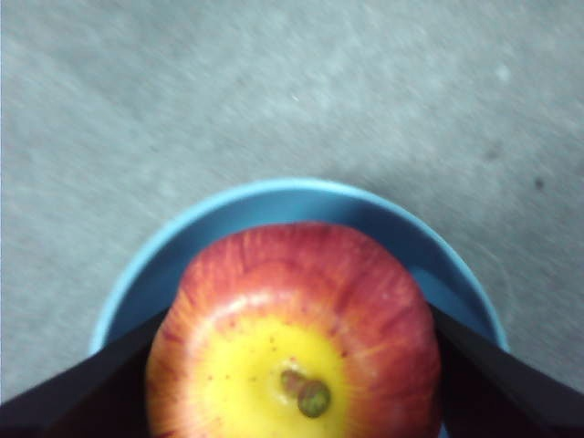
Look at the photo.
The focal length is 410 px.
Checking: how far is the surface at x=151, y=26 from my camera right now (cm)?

20.6 centimeters

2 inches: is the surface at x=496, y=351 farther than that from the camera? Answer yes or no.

Yes

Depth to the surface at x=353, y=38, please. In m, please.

0.203 meters

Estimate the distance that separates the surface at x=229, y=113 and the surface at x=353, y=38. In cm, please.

7.2 centimeters

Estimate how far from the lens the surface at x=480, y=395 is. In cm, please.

8.5 centimeters

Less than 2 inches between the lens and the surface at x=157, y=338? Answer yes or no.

No

